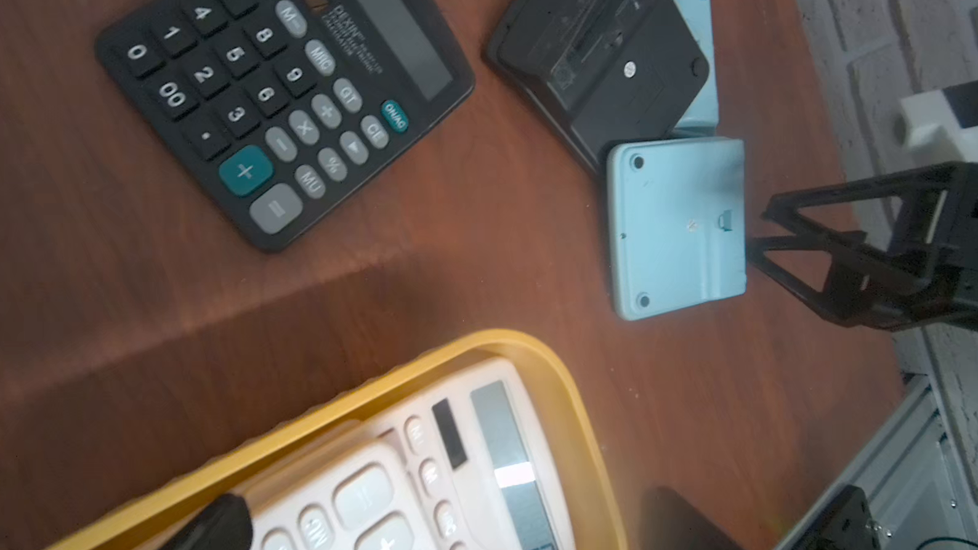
<question>Need the left-right offset of the black calculator wrt the fingertips. Answer in meters. Digits only. Use signs: + is right.</question>
<answer>-0.077</answer>
<question>Compute the up-down displacement of the black calculator from the gripper's pointing axis in the gripper's frame. Answer in meters. Digits only. Use signs: + is down.</question>
<answer>-0.079</answer>
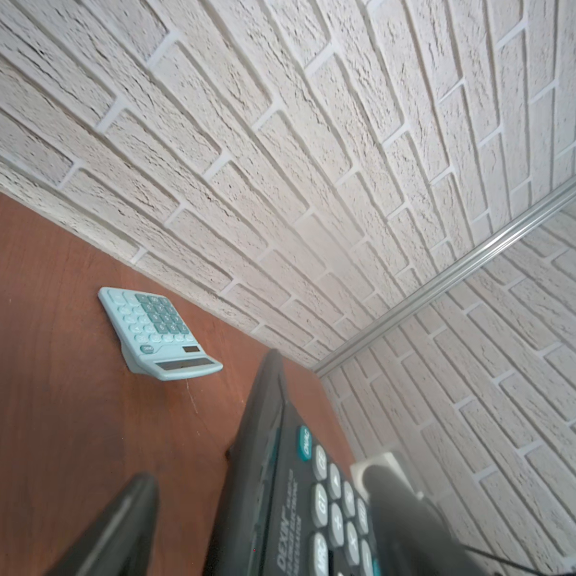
<question>Need the left-right offset of the white calculator wrt the fingertips. Answer in meters. Digits only. Positive means right.</question>
<answer>-0.123</answer>
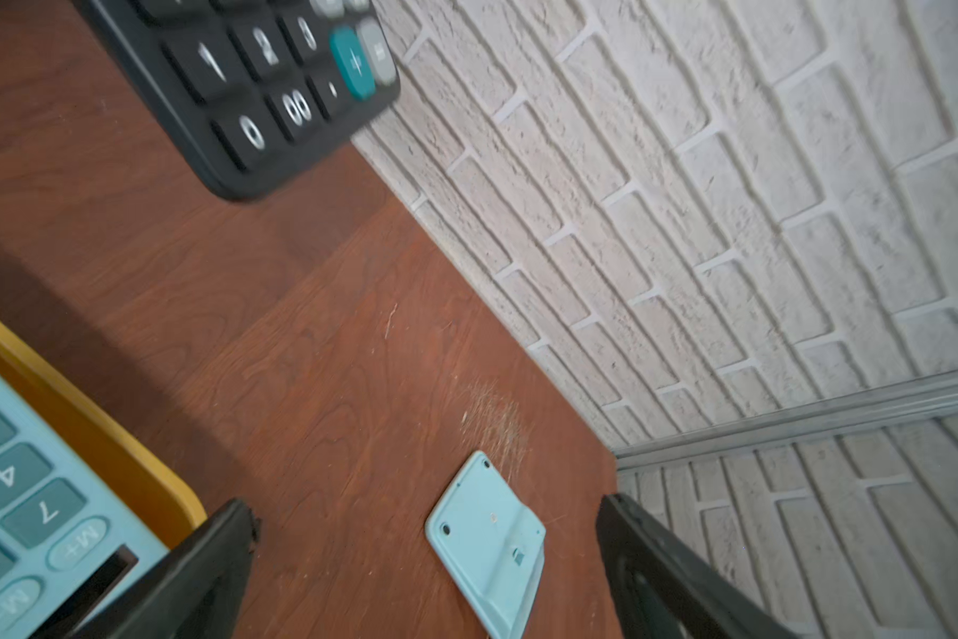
<question>Need the left-right offset of the pale blue-grey calculator seen at (x=44, y=547) wrt the fingertips. Answer in meters. Digits only. Positive means right.</question>
<answer>-0.138</answer>
